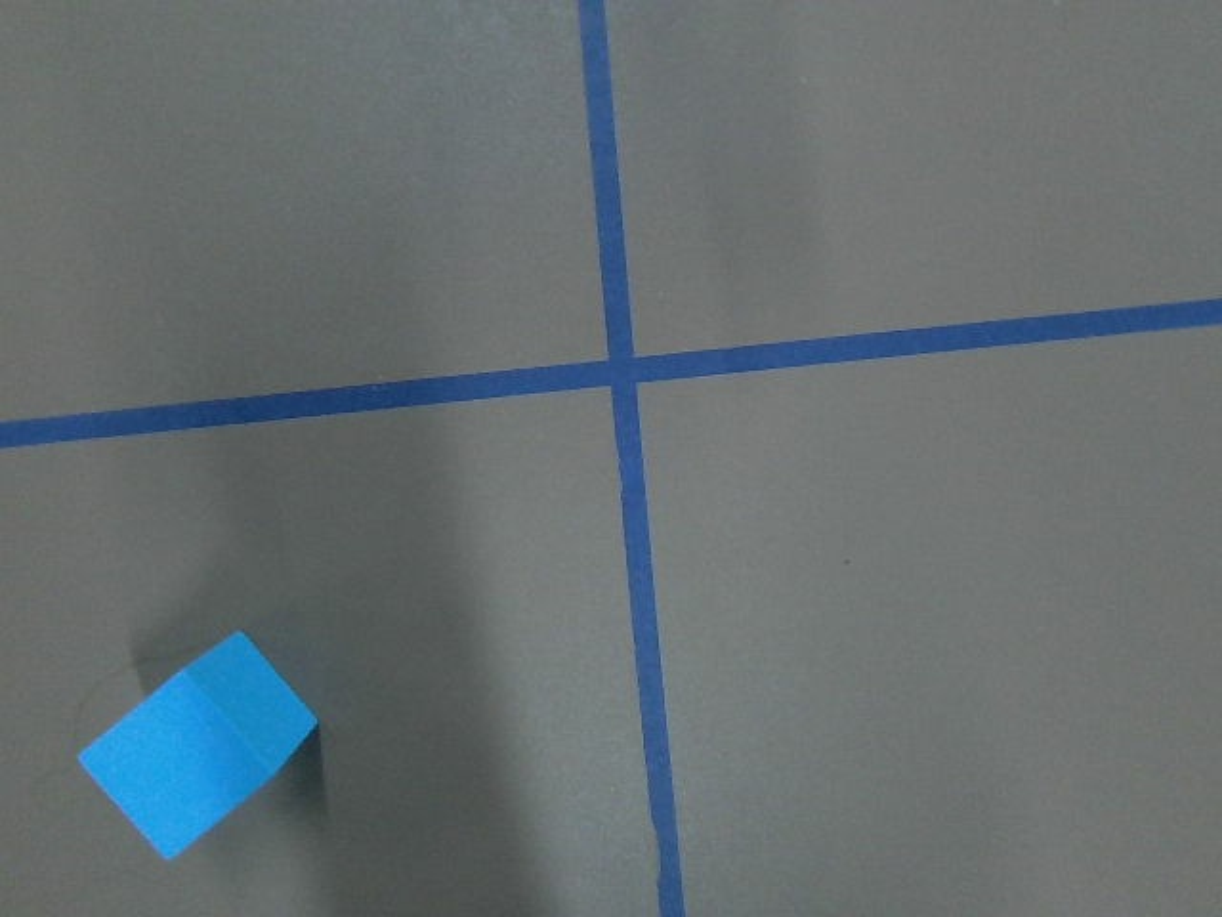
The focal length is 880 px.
Prompt: Let's figure out how wide the blue block @ (197,746) is. Give it in metres. Just the number.
Response: 0.048

